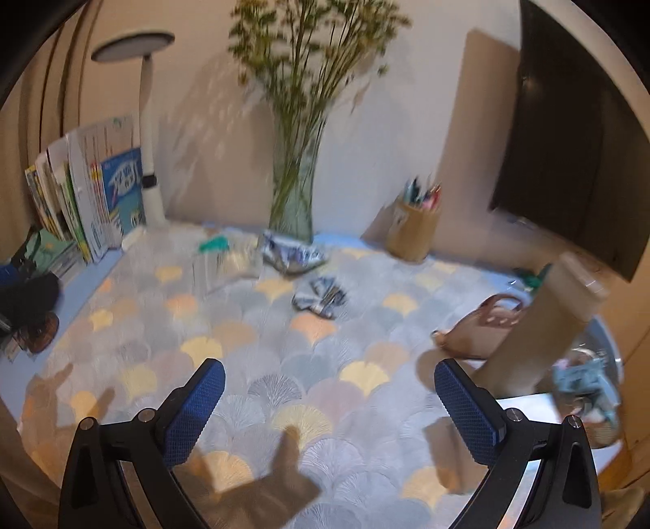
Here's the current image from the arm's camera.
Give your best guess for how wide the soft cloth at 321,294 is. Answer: Approximately 7.4 centimeters
